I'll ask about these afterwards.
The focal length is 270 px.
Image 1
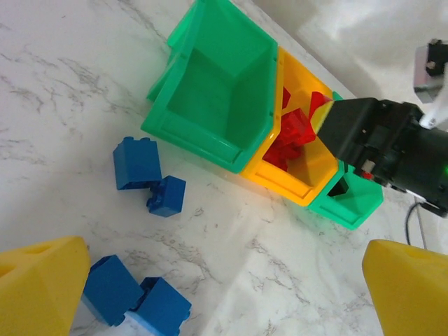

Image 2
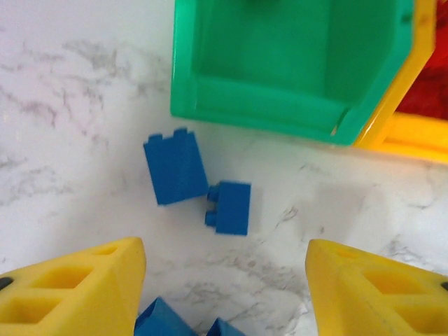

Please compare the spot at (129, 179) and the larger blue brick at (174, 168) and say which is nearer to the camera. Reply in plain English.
Should be the larger blue brick at (174, 168).

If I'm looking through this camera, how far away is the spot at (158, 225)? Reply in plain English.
Around 0.187 m.

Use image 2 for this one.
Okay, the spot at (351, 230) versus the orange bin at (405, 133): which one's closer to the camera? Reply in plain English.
The orange bin at (405, 133), by the look of it.

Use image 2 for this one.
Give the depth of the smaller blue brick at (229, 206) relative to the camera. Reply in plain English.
It's roughly 0.163 m from the lens.

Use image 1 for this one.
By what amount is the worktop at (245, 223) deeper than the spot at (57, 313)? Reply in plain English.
Just about 0.257 m.

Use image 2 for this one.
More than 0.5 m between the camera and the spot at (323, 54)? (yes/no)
No.

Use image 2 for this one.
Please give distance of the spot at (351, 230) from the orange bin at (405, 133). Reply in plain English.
Estimated: 0.077 m.

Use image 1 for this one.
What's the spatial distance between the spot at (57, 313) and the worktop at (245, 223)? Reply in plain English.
Somewhere around 0.270 m.

